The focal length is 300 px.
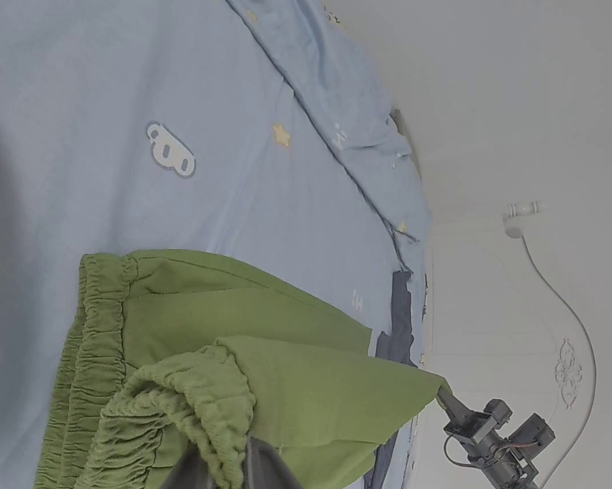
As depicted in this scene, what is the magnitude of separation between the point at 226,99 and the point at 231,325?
234 mm

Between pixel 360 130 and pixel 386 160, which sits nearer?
pixel 360 130

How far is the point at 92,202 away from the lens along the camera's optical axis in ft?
0.51

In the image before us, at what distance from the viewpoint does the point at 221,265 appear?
23.4 cm

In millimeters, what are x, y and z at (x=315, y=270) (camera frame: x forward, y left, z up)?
(403, -13, -35)

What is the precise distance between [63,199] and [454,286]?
133.7 cm

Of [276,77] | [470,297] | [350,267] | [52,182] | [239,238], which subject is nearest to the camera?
[52,182]

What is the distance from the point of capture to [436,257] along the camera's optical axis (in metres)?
1.34

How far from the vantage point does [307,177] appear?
1.408ft

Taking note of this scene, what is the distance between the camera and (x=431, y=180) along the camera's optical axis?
1.64m

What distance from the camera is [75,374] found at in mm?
115

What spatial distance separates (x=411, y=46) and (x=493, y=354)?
1.34 m

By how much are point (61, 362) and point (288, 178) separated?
0.32 metres

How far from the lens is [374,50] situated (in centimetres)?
134.3

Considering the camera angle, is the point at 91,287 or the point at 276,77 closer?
the point at 91,287

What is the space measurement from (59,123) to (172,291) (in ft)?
0.45

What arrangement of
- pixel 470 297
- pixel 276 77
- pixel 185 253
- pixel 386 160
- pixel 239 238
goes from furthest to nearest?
pixel 470 297 > pixel 386 160 > pixel 276 77 > pixel 239 238 > pixel 185 253

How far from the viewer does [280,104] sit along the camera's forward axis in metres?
0.40

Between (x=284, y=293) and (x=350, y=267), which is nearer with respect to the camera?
(x=284, y=293)

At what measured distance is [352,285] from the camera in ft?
1.72

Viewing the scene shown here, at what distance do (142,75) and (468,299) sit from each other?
128.2 cm

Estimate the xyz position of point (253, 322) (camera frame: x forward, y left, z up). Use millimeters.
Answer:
(232, 41, -63)

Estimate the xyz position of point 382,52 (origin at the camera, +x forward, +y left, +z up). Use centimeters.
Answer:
(134.7, -40.3, 91.6)
